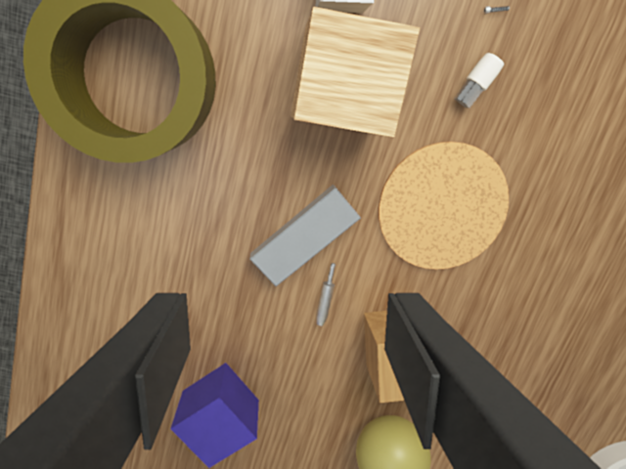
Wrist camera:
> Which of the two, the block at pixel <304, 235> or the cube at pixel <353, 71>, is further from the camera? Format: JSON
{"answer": "block"}
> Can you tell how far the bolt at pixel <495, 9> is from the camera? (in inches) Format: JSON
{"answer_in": 11.9}
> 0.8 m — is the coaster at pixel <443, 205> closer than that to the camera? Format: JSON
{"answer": true}
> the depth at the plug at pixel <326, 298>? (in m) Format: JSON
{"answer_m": 0.349}
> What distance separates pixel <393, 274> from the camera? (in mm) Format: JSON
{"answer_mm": 358}
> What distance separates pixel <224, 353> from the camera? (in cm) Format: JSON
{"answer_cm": 36.7}
